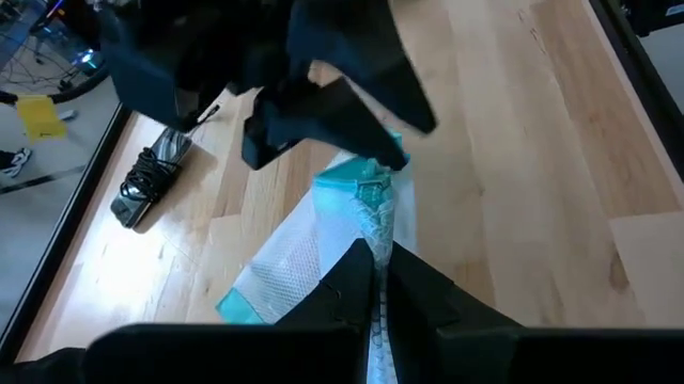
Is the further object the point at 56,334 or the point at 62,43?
the point at 62,43

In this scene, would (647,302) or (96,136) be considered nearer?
(647,302)

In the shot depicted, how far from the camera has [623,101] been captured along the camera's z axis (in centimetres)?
30.3

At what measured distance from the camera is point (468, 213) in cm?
30.8

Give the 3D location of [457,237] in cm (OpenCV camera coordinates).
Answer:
(9.8, 3.7, 30.1)

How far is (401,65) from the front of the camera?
16.7cm

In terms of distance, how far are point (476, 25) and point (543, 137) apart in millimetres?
190

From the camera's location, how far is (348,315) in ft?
0.198

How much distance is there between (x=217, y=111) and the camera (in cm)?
54.6

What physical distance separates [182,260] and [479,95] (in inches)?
15.32

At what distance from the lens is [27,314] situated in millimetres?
466

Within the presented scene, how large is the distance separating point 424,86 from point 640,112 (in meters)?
0.202

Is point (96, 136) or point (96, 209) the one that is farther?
point (96, 136)

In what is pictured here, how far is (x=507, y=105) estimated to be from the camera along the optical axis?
34.7cm

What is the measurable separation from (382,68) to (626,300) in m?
0.232

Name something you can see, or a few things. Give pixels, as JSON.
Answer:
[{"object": "pouch", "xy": [321, 240]}]

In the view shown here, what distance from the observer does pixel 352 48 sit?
15.6 centimetres

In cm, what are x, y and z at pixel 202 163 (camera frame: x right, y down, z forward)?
(-20.4, -4.5, 49.4)
